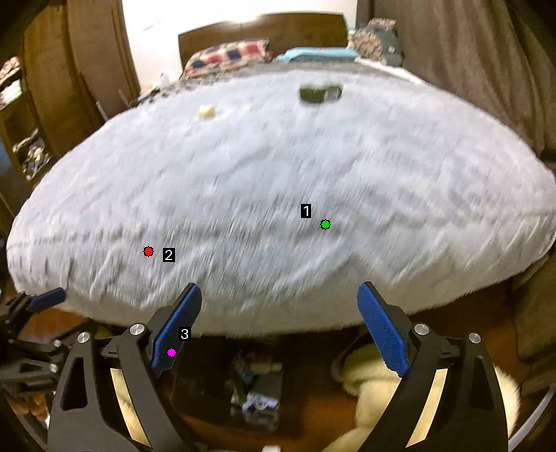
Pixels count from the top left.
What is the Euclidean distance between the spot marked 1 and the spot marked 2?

15.5 cm

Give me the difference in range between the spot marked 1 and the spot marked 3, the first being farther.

8.9 cm

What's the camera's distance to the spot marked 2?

16.7 cm

